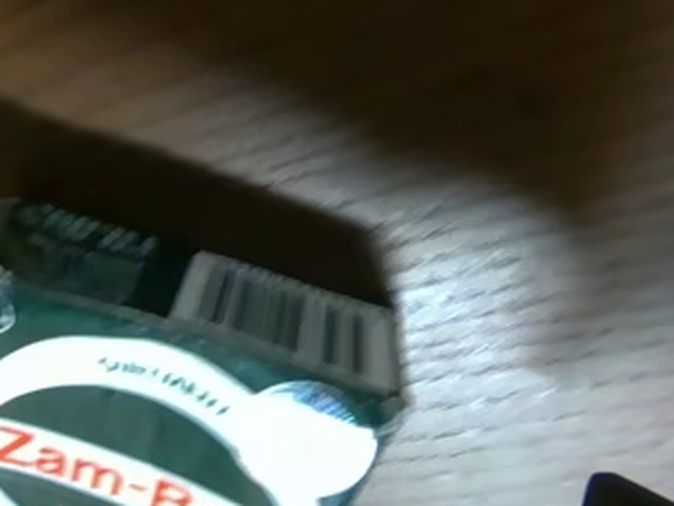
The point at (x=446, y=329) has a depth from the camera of 11.5 cm.
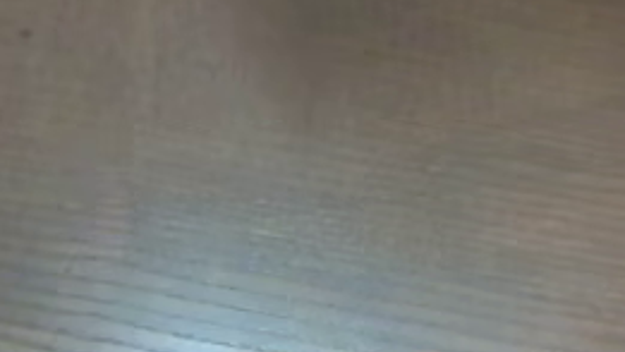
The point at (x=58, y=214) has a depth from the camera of 29.6 cm.
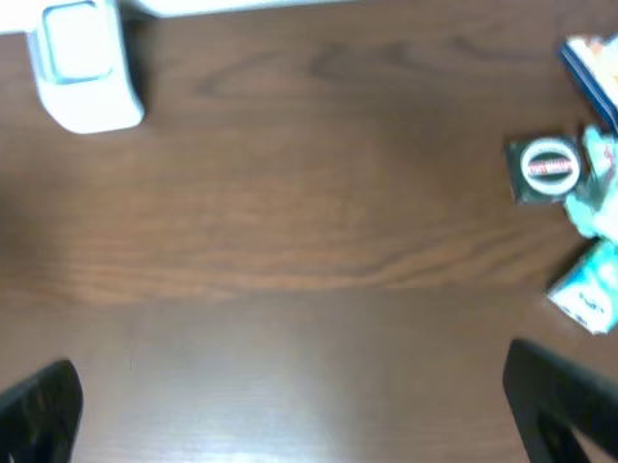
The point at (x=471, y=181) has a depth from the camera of 46.6 cm.
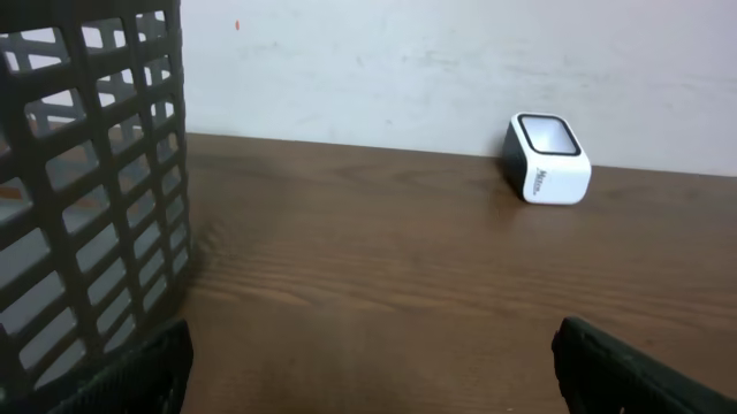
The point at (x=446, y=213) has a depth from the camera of 46.5 cm.
